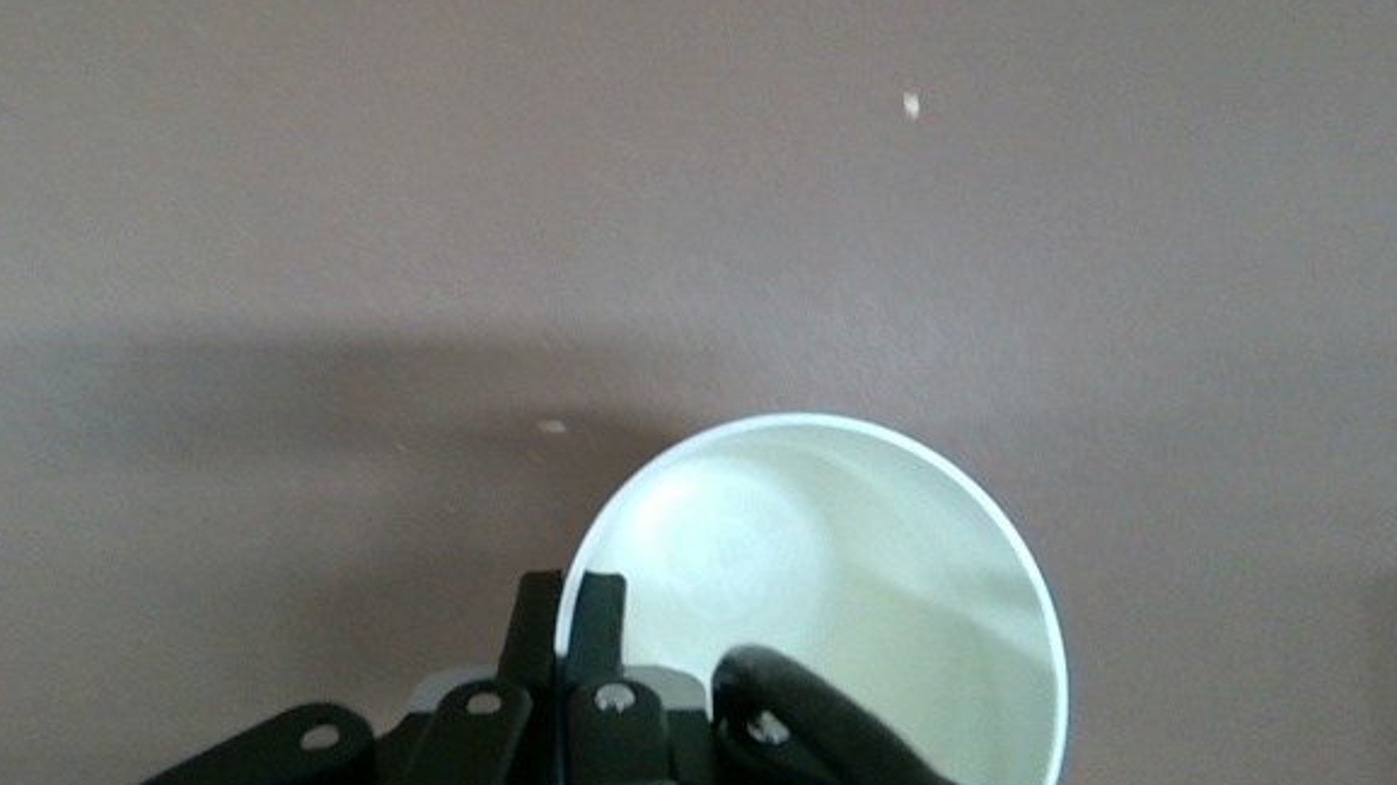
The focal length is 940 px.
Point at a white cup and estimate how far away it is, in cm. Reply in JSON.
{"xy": [820, 537], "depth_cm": 19.6}
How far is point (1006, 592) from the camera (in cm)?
16.3
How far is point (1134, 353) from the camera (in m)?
0.242
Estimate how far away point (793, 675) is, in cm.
12.1
